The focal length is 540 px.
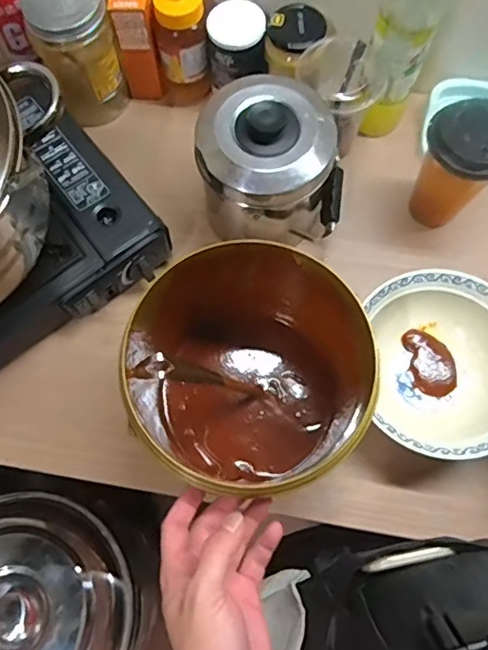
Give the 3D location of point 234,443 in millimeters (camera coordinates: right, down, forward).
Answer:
(-11, 122, 564)

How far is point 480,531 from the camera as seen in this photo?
1.843ft

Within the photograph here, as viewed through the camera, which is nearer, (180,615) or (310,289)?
(180,615)

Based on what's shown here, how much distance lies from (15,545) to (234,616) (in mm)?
623

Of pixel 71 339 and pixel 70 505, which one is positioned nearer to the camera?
pixel 71 339

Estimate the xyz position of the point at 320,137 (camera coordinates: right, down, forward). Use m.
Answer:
(0.075, -0.185, 0.543)

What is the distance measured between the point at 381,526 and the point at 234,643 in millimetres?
268

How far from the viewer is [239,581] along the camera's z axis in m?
0.412

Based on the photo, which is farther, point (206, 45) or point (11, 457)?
point (206, 45)

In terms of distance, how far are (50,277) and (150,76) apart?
30.8 centimetres

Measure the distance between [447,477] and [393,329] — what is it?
0.163m

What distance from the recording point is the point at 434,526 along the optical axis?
1.848 ft

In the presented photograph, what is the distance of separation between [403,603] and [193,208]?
0.489 meters

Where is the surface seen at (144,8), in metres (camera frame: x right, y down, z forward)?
(-0.112, -0.356, 0.606)

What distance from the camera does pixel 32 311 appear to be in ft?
1.970

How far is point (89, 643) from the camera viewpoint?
2.761 ft

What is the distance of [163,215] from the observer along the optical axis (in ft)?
2.251

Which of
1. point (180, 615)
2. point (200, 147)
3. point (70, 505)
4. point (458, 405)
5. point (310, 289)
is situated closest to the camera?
point (180, 615)

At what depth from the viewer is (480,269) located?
0.663 meters

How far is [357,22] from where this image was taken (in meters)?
0.622

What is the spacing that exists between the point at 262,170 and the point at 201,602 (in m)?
0.375

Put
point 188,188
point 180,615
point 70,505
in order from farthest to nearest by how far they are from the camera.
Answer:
point 70,505
point 188,188
point 180,615

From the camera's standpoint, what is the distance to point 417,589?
37.2 centimetres
